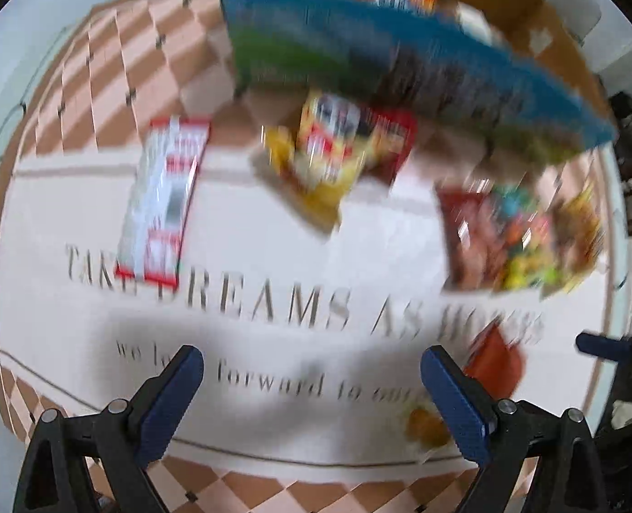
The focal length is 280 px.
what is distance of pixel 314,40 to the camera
About 14.3 cm.
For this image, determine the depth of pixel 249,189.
About 20.8 cm.
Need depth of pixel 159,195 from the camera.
About 19.8 cm.
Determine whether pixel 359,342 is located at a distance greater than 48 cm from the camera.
No.
